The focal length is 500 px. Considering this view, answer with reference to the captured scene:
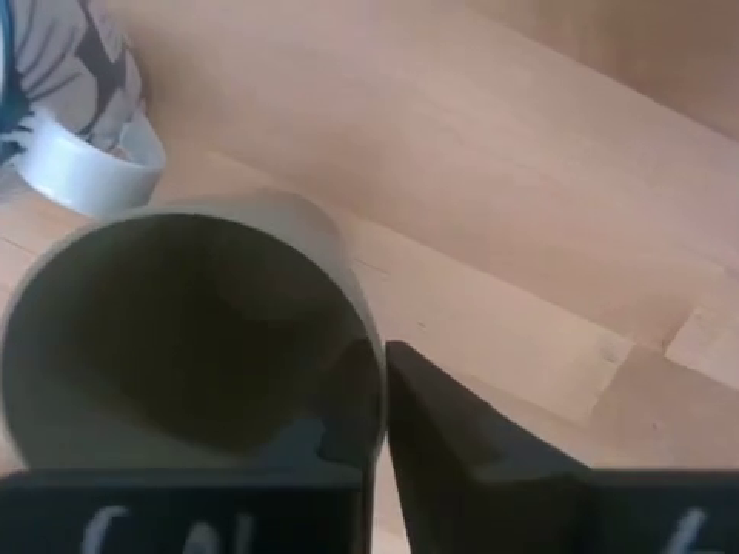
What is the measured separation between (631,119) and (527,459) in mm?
195

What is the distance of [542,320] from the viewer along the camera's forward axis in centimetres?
23.1

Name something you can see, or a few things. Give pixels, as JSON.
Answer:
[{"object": "green tumbler", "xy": [180, 330]}]

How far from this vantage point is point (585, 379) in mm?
239

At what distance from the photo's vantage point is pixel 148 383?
13.8cm

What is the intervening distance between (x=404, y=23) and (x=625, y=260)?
0.138 meters

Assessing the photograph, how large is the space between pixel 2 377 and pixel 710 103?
0.257 m

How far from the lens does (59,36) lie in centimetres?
11.7

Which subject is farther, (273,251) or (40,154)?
(273,251)

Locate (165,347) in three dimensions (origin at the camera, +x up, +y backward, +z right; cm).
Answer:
(-2.2, -15.3, -6.4)

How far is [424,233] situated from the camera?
8.61 inches

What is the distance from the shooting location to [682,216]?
0.726ft

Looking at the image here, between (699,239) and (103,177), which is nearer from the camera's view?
(103,177)

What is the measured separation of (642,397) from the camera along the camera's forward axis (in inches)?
9.55

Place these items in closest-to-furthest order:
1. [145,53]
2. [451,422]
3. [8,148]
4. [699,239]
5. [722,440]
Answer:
[451,422]
[8,148]
[145,53]
[699,239]
[722,440]

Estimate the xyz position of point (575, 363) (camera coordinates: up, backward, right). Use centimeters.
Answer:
(-4.0, -23.7, 9.4)

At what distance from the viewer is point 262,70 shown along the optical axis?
19.9 cm

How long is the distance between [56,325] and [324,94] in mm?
137
